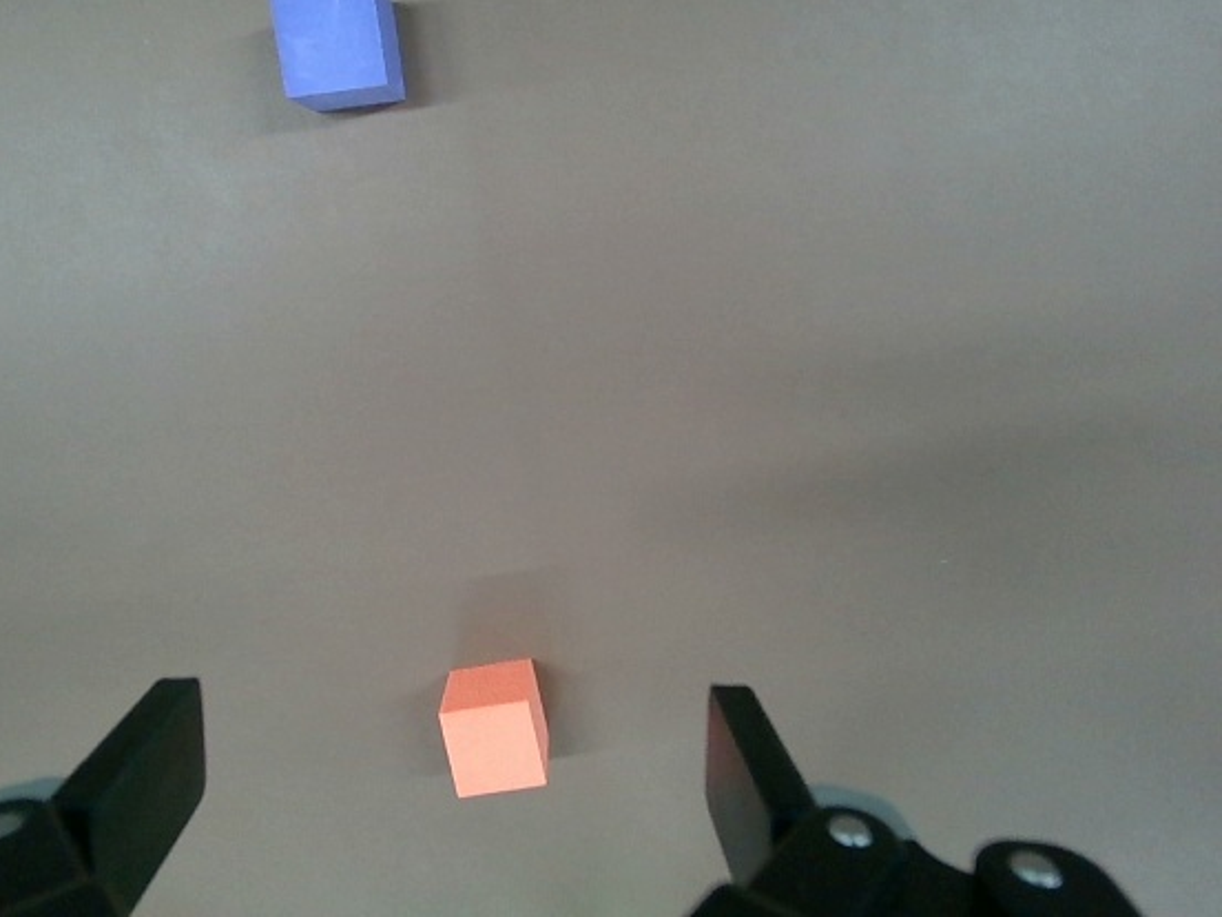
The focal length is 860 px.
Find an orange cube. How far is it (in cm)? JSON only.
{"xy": [494, 725], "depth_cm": 56.1}
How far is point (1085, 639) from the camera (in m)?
0.593
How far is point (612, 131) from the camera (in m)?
0.540
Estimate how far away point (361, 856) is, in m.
0.648
